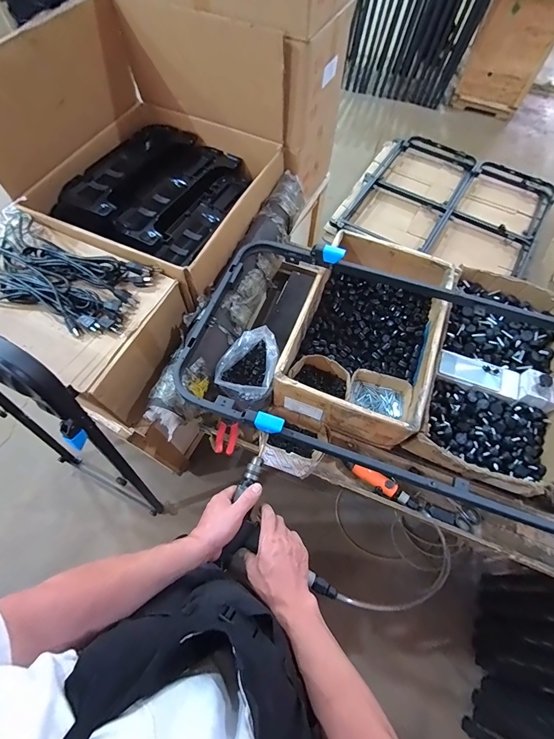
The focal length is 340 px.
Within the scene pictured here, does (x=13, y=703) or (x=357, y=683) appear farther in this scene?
(x=357, y=683)

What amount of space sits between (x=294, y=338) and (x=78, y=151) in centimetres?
85.8

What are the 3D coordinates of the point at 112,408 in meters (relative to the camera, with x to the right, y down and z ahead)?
(-0.381, 0.090, 0.783)

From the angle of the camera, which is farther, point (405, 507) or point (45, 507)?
point (45, 507)

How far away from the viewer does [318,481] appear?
1525mm

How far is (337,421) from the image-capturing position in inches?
32.94

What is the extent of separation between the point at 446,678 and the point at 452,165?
9.213 ft

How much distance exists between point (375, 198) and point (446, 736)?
8.464 ft

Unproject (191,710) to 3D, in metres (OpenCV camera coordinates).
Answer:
(-0.068, 0.268, 0.264)

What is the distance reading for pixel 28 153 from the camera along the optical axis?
92.1 cm

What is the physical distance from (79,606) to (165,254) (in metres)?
0.83

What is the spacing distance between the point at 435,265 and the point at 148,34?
105.3cm

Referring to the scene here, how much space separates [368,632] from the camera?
1.21m

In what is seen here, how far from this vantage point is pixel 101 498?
149.1 cm

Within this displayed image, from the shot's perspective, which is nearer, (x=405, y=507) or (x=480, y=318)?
(x=405, y=507)

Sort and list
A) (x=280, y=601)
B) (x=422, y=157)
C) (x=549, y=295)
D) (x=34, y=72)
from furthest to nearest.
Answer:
(x=422, y=157) → (x=549, y=295) → (x=34, y=72) → (x=280, y=601)

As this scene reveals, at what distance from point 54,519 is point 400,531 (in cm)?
146.2

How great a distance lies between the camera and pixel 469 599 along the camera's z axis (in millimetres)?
1294

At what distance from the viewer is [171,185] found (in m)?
1.03

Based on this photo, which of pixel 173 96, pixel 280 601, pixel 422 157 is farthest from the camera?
pixel 422 157

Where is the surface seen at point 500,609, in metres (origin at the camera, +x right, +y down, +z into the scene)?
(0.862, 0.928, 1.295)

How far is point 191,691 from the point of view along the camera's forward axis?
0.28 metres

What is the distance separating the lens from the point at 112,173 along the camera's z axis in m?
1.00
